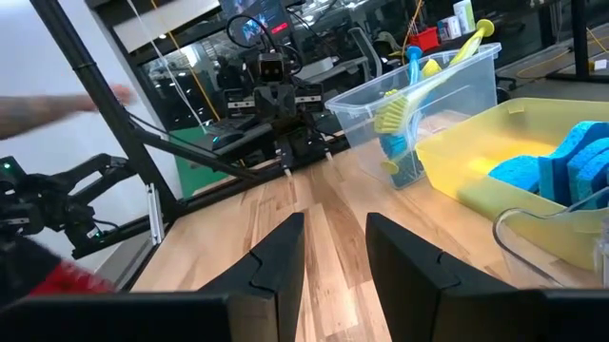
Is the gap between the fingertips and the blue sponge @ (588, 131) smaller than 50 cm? yes
